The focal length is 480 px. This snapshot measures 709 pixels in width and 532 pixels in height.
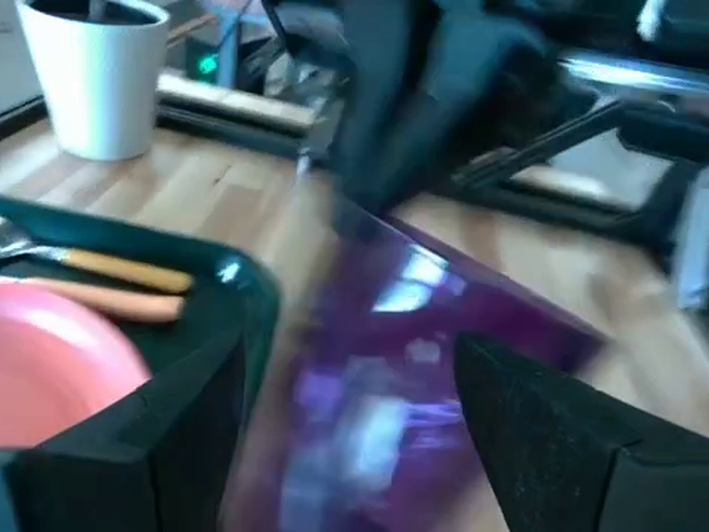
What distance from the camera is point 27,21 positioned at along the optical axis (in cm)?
40.6

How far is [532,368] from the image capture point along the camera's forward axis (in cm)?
8.7

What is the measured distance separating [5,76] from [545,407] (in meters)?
3.725

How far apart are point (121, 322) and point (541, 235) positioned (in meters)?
0.463

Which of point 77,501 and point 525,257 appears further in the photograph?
point 525,257

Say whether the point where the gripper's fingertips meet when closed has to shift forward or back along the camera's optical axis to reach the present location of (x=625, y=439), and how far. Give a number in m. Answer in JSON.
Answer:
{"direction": "back", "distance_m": 0.046}

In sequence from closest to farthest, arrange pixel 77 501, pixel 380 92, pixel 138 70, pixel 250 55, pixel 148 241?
1. pixel 77 501
2. pixel 380 92
3. pixel 148 241
4. pixel 138 70
5. pixel 250 55

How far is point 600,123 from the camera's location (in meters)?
0.540

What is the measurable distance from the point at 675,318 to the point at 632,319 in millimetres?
55

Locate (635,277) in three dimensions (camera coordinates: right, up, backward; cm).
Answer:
(30.5, -1.2, -54.8)

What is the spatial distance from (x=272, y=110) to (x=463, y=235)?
33.5 cm

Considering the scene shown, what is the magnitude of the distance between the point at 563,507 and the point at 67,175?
20.26 inches

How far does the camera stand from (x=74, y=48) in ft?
1.346

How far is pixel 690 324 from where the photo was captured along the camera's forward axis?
49.5 centimetres

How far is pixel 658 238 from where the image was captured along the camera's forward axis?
1.935ft

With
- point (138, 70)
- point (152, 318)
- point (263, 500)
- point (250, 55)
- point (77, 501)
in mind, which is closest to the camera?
point (77, 501)

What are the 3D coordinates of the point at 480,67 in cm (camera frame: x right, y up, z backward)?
(3.7, 6.0, -14.8)

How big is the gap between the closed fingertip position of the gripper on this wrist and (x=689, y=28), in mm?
116

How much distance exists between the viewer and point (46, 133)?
0.507 meters

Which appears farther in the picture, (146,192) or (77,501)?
(146,192)

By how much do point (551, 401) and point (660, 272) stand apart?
588mm

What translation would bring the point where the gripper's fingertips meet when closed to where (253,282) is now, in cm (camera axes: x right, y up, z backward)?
(-8.0, 0.7, -25.9)

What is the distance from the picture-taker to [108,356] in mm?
259

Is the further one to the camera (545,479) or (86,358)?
(86,358)

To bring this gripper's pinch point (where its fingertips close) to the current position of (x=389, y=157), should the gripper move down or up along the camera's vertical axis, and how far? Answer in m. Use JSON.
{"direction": "up", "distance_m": 0.057}

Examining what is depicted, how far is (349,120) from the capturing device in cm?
16.2

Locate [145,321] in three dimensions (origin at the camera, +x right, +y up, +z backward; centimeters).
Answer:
(-14.9, -3.9, -32.8)
